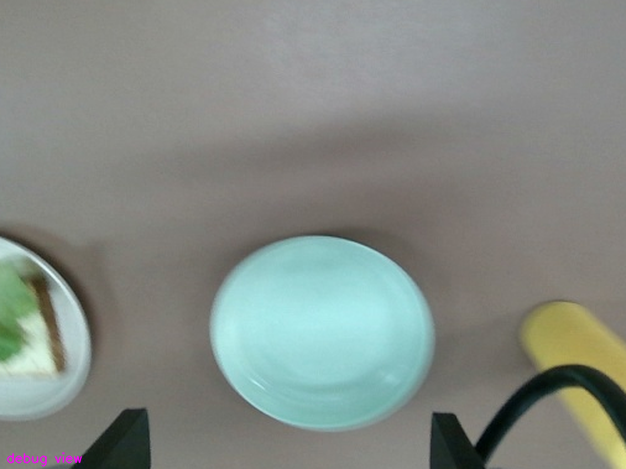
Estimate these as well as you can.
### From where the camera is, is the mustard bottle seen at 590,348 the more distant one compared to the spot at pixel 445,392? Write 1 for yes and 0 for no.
0

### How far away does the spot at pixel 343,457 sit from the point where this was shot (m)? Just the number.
0.508

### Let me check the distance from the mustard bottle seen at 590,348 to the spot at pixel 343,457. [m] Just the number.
0.279

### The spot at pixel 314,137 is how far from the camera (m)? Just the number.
0.409

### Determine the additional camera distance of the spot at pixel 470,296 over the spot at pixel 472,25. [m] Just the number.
0.068

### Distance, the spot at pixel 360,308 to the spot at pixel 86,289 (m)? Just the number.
0.266

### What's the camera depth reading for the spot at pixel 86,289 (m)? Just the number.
0.468

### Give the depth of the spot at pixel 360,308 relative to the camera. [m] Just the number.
0.449

